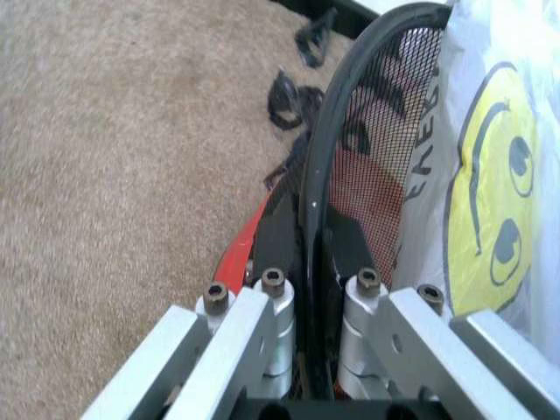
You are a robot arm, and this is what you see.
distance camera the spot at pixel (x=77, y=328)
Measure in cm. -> roughly 29.5 cm
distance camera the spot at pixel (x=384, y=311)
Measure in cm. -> roughly 7.9 cm
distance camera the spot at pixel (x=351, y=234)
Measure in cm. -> roughly 10.9 cm
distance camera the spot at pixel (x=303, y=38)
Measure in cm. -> roughly 44.6 cm
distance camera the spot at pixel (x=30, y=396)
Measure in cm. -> roughly 27.3 cm
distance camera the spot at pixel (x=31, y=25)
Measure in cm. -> roughly 31.5 cm
